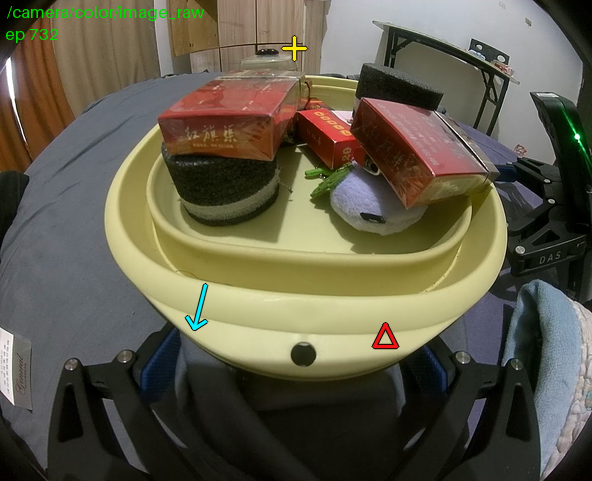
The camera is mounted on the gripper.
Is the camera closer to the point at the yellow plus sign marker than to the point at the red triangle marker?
no

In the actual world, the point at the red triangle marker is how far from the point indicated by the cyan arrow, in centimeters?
6.3

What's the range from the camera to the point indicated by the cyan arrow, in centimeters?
6.8

